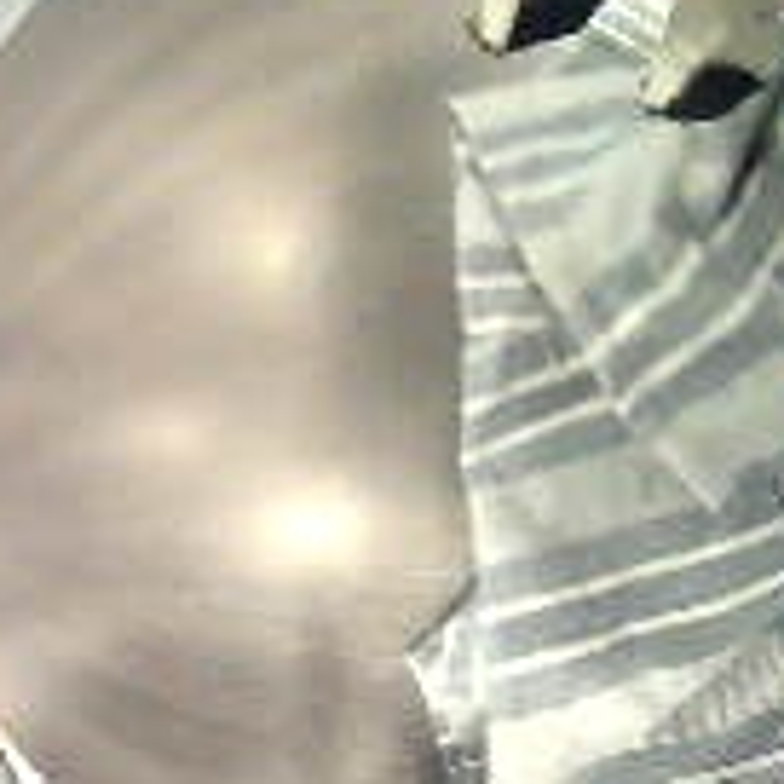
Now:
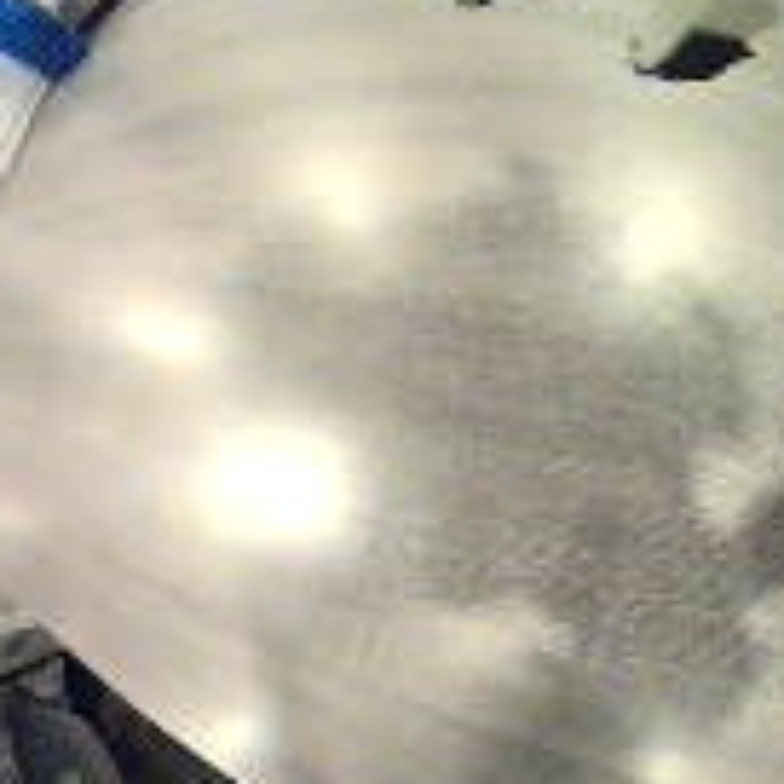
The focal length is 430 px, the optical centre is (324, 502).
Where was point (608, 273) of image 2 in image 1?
[206, 598]
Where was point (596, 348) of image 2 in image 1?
[217, 663]
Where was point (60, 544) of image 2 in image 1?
[59, 762]
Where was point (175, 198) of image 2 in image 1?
[8, 530]
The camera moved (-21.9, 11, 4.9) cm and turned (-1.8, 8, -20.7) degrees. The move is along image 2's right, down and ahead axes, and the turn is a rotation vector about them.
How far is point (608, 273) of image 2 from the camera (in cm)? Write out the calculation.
Match in image 1: (206, 598)
Lens distortion: too large to triangulate
Depth ≈ 14.9 cm
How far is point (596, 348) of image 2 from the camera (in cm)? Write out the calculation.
Match in image 1: (217, 663)
Lens distortion: too large to triangulate
Depth ≈ 15.2 cm
